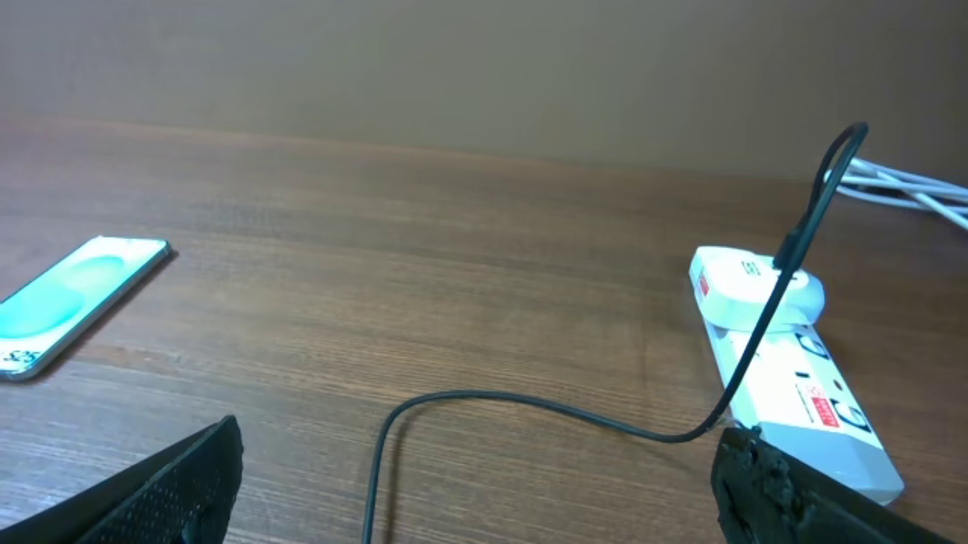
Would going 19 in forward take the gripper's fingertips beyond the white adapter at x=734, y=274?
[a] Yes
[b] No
[a] Yes

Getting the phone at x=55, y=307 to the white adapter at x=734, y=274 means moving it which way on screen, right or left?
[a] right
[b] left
[a] right

